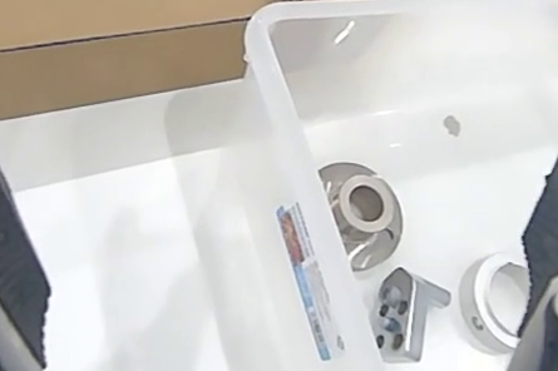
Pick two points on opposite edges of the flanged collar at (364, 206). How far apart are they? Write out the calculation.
Physical size ≈ 5.2 cm
Edges: (349, 164), (384, 260)
Apparent size = sqrt((384 - 349)^2 + (260 - 164)^2) = 102 px
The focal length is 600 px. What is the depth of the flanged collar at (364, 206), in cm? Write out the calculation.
Distance = focal length * physical size / apparent size = 600 * 5.2 / 102 = 30.6 cm
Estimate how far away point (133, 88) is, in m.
0.299
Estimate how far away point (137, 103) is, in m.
0.309
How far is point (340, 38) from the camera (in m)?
0.275
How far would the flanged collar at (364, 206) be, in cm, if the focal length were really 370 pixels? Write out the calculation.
Distance = focal length * physical size / apparent size = 370 * 5.2 / 102 = 18.9 cm
